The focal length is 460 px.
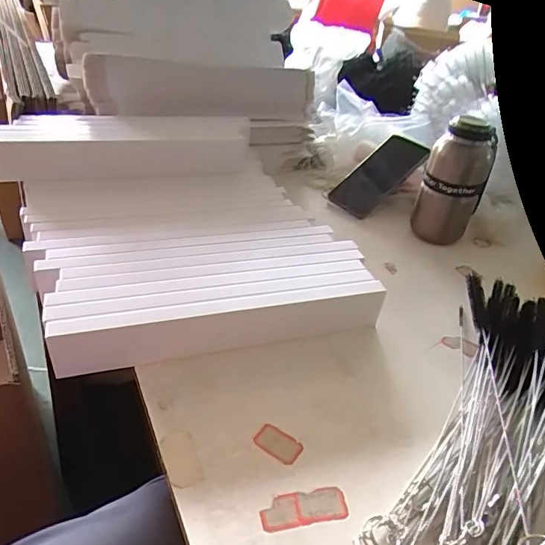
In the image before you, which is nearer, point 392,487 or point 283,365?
point 392,487

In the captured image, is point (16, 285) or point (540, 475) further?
point (16, 285)

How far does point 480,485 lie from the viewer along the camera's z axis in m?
0.332

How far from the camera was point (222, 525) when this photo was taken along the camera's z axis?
307mm

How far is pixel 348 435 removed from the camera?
14.91 inches

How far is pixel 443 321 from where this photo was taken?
0.499m

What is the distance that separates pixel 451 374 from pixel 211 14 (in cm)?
86.9

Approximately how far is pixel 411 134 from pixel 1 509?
0.770 meters

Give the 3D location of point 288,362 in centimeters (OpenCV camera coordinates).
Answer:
(1.6, 8.6, 43.6)

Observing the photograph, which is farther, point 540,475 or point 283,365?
point 283,365

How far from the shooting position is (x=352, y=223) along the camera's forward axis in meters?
0.665

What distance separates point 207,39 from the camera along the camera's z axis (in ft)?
3.630

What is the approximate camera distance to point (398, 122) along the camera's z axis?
76.2cm

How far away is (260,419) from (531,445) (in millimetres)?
214

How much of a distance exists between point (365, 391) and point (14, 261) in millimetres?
1246

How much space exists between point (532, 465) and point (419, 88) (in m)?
0.647

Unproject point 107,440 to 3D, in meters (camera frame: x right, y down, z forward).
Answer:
(-0.342, 0.348, 0.953)

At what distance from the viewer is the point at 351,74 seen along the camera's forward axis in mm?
962

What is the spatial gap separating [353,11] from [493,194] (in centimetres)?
108.4

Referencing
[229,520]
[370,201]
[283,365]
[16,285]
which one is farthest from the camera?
[16,285]

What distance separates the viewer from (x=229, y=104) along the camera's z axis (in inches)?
29.39

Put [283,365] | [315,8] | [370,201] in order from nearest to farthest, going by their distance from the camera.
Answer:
[283,365]
[370,201]
[315,8]

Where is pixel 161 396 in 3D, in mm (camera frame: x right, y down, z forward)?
(-94, 105, 389)
